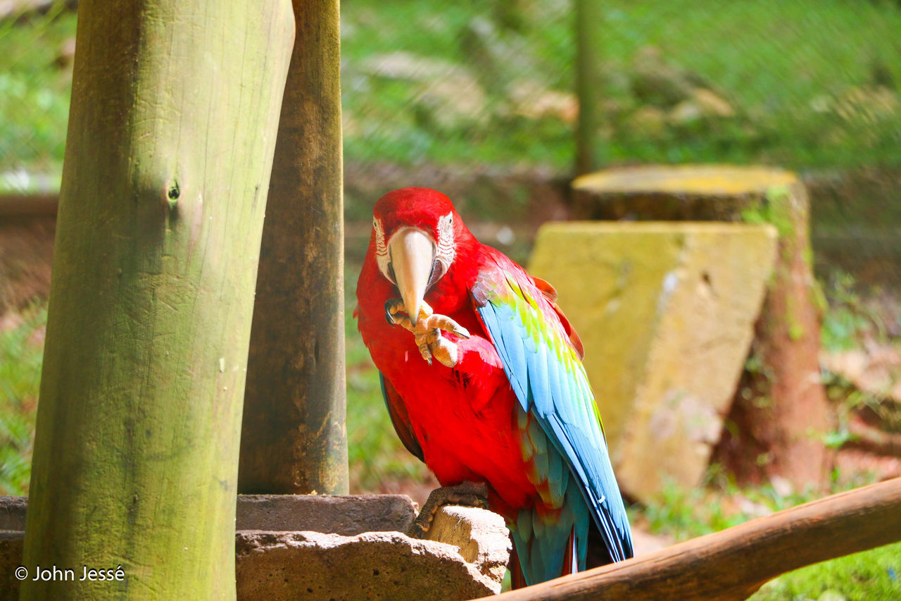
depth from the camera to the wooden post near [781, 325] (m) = 2.11
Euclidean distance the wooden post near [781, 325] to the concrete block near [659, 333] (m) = 0.26
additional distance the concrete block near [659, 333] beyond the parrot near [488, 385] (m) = 0.87
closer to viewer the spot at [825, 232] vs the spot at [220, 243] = spot at [220, 243]
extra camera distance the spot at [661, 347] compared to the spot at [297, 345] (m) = 0.74
